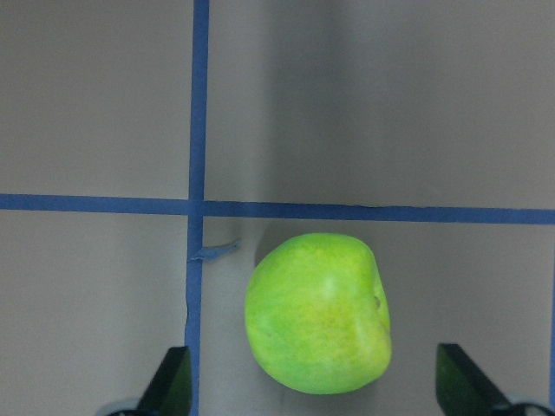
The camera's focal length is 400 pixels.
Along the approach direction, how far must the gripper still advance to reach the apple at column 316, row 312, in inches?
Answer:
1.0 in
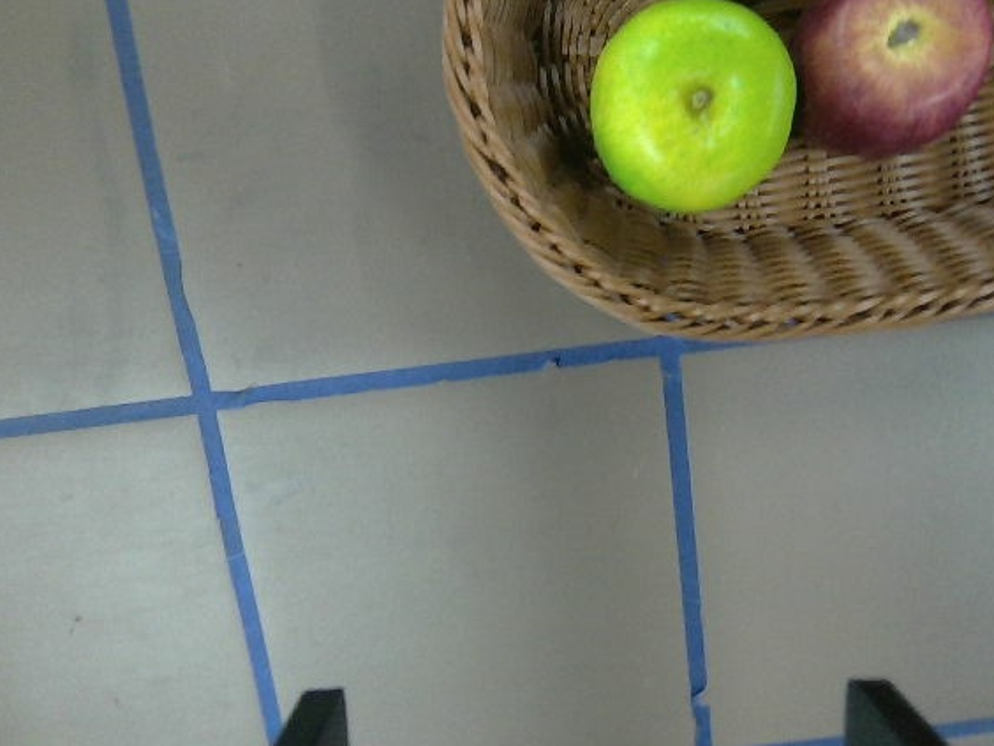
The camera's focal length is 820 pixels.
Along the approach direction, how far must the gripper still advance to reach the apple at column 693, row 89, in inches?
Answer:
6.6 in
